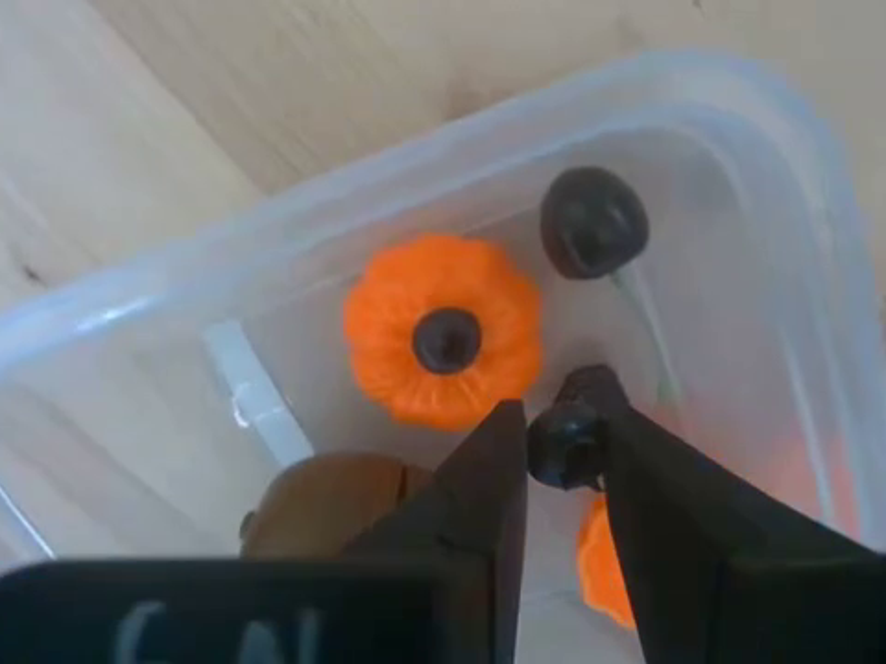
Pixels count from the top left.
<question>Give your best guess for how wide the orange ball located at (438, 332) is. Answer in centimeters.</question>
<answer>About 4.4 centimeters across.</answer>
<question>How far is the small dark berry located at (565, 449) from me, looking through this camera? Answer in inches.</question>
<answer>4.0 inches.</answer>
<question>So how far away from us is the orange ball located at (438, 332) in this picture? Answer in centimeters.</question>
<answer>The camera is 13.1 centimeters from the orange ball located at (438, 332).</answer>
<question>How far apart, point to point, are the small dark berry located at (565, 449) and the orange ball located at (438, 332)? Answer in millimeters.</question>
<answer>That's roughly 43 millimeters.</answer>
